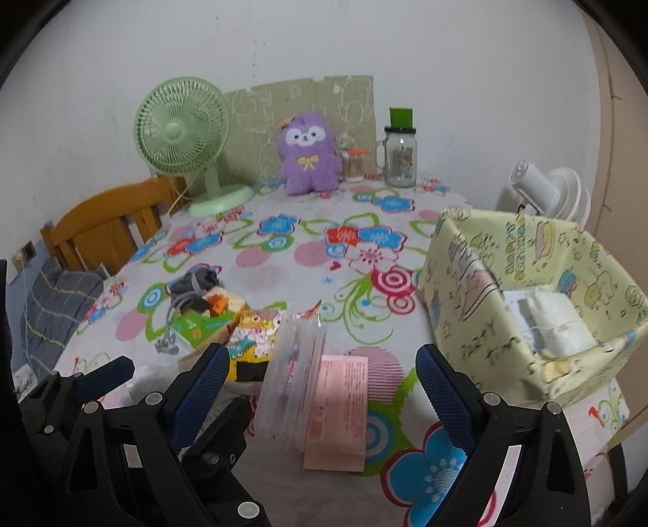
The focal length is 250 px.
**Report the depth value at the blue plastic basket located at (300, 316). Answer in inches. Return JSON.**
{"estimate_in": null}

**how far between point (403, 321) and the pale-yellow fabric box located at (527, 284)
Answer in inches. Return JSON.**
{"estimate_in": 6.1}

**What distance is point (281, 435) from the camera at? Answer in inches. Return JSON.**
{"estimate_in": 5.4}

